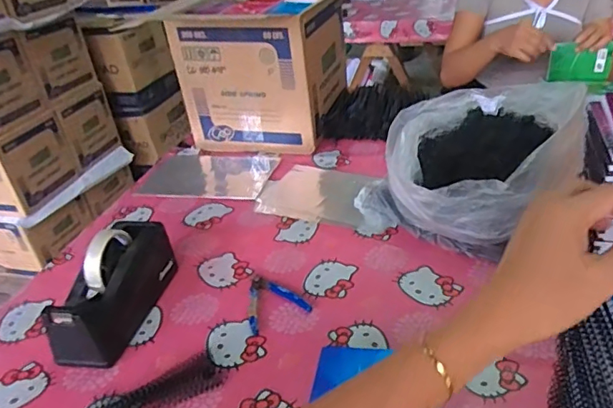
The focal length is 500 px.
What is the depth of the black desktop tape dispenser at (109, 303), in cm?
66.9
